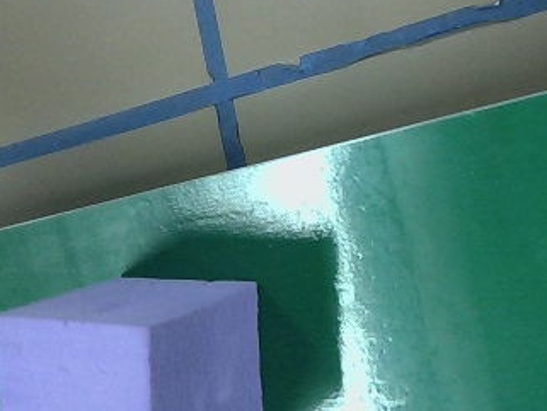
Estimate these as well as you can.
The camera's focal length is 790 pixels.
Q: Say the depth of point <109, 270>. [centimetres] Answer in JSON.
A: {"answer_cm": 30.6}
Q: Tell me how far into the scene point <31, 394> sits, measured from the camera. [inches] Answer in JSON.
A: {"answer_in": 9.9}
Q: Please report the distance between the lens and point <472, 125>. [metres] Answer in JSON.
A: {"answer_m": 0.234}
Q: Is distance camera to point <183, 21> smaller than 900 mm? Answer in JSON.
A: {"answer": true}
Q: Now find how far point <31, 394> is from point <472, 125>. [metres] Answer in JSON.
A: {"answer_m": 0.155}
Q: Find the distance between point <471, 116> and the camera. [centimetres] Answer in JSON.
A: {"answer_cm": 23.4}
